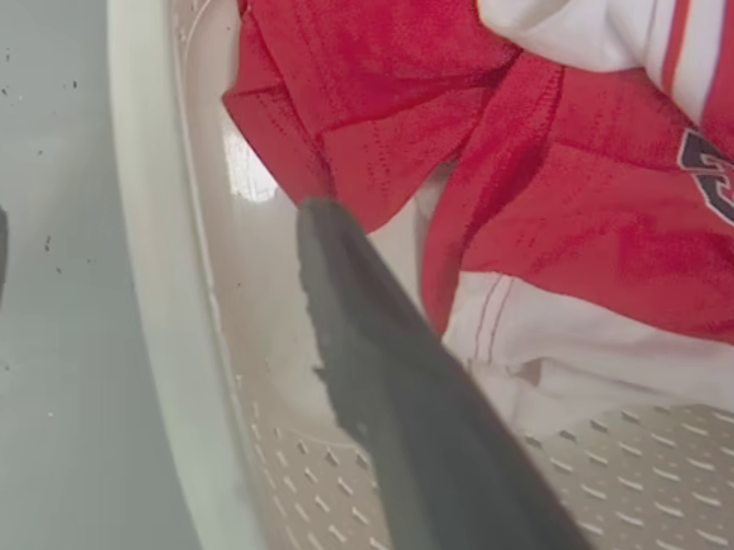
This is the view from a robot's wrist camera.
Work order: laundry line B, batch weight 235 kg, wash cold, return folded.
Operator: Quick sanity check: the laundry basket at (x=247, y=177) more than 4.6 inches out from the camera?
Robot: yes
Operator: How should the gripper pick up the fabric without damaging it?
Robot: Pinch a loose fold gently and lift slowly so the fabric doesn't snag.
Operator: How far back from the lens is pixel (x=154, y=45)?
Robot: 5.4 inches
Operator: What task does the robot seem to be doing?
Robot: Handling laundry
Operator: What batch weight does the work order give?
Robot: 235 kg
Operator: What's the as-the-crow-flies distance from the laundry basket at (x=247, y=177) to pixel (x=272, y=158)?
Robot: 0.5 inches
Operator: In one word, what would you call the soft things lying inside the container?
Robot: Clothes
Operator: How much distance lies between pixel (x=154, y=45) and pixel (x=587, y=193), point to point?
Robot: 6.9 inches
